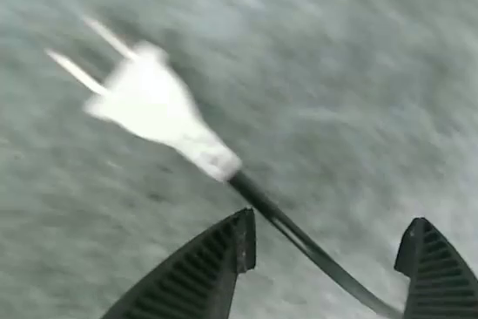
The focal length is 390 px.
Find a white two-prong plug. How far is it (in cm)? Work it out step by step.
Position in the image: (144, 98)
Edges: (131, 132), (166, 64)
Size in pixels = √((166 − 131)² + (132 − 64)²) = 76 px
Actual size ≈ 2.3 cm
Distance from the camera = focal length × actual size ÷ size in pixels = 390 × 2.3 ÷ 76 = 11.8 cm
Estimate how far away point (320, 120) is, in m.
0.137
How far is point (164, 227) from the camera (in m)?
0.134
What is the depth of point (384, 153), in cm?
14.8
